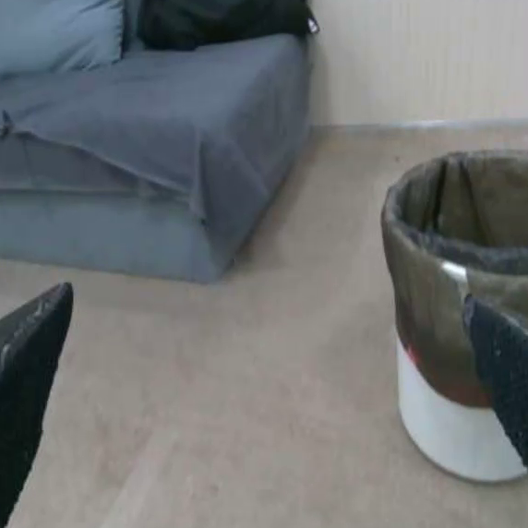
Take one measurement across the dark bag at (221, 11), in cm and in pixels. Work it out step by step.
Physical size ~ 51.0 cm
Opposite edges: (140, 11), (310, 11)
Apparent size = 310 - 140 = 170 px
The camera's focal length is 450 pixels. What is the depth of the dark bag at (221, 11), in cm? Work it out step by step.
Distance = focal length * physical size / apparent size = 450 * 51.0 / 170 = 135.0 cm
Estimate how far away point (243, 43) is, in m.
1.190
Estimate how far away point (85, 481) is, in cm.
70.7
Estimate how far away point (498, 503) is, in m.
0.559
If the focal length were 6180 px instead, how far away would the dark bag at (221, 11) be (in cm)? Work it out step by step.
Distance = focal length * physical size / apparent size = 6180 * 51.0 / 170 = 1854.0 cm
